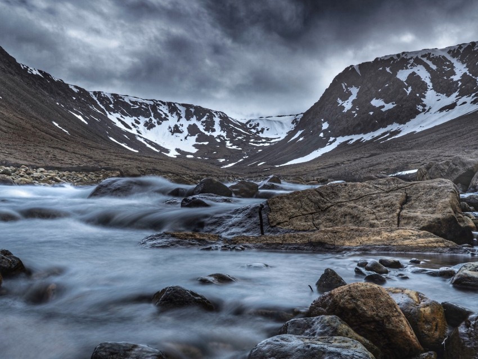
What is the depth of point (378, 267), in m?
4.965
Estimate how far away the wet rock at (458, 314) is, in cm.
307.0
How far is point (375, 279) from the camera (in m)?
4.539
